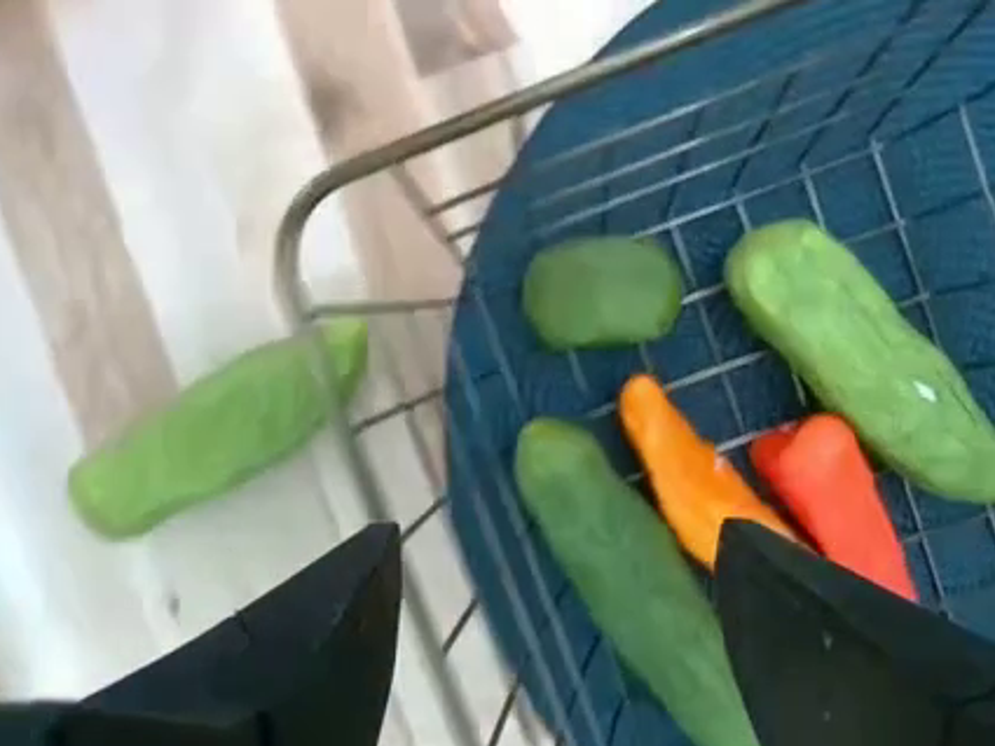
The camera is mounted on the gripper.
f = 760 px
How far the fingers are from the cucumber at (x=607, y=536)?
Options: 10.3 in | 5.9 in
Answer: 5.9 in
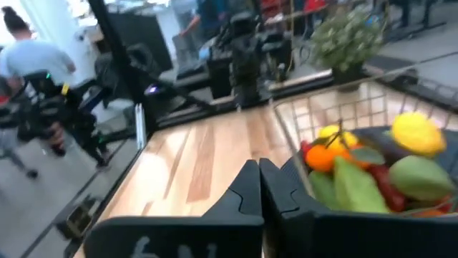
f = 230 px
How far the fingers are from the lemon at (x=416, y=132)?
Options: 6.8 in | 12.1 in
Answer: 12.1 in
